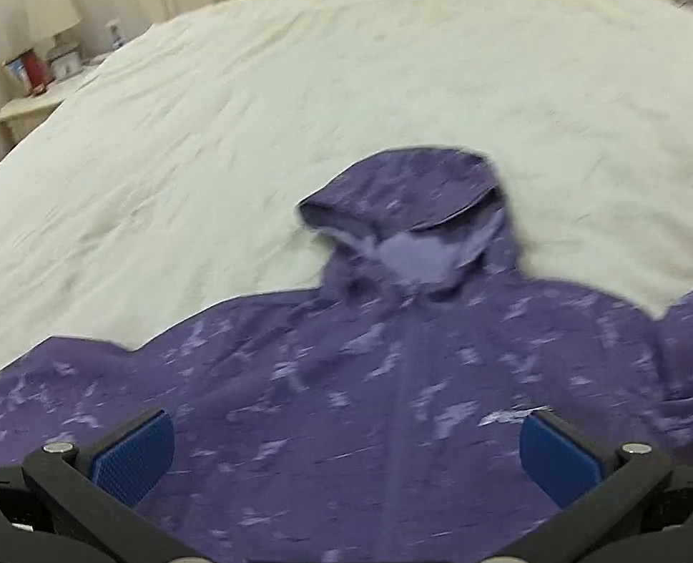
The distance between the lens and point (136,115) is 95.0 cm.
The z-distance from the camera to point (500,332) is 40.3 cm.
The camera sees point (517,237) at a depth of 50.7 cm.
